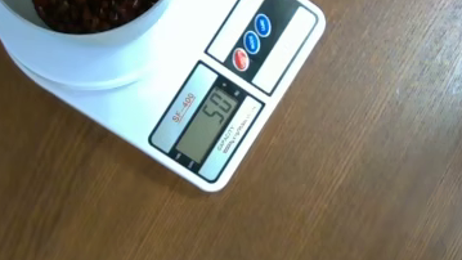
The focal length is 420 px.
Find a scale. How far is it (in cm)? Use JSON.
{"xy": [180, 88], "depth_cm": 28.9}
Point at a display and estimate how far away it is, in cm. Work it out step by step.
Location: (218, 107)
Endpoints: (188, 156), (227, 93)
Size in the image = √((227 - 188)² + (156 - 93)²) = 74 px
Physical size ≈ 5.1 cm
Depth = focal length · physical size / size in the image = 420 · 5.1 / 74 = 28.9 cm
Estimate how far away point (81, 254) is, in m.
0.306
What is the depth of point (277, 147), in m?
0.307
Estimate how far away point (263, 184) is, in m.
0.306
